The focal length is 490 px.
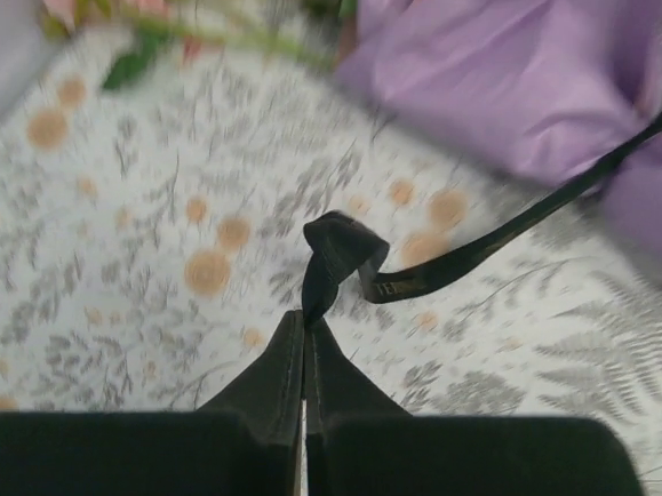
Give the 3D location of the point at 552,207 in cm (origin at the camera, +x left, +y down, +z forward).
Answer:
(-15.9, -2.9, 35.7)

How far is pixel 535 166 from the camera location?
357 mm

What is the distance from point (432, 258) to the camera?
39.9 cm

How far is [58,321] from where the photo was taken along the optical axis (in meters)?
0.420

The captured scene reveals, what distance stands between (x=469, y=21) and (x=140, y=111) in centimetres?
28.1

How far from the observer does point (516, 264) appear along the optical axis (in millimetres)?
393

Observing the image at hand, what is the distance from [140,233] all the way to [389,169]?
22.0 cm

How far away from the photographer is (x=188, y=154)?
42.5 cm

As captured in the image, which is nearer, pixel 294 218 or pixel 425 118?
pixel 425 118

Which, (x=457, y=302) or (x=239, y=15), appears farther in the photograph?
(x=239, y=15)

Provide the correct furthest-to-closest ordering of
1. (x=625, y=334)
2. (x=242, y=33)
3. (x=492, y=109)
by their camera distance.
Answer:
(x=242, y=33) > (x=625, y=334) > (x=492, y=109)

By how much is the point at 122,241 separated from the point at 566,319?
1.219ft

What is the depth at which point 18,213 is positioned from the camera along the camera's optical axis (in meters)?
0.433

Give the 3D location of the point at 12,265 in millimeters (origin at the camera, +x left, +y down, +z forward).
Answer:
(287, 16, 429)

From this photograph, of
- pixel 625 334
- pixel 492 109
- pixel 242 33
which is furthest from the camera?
pixel 242 33

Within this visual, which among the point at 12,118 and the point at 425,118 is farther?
the point at 12,118

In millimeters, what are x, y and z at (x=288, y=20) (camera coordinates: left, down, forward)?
(37, -197, 427)

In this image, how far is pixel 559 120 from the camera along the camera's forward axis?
0.342 m

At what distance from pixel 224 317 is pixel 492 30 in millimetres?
296

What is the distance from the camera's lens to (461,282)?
15.56 inches

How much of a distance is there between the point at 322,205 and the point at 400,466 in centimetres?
38.3

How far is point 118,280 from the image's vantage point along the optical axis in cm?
41.9

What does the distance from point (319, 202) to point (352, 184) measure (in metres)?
0.031
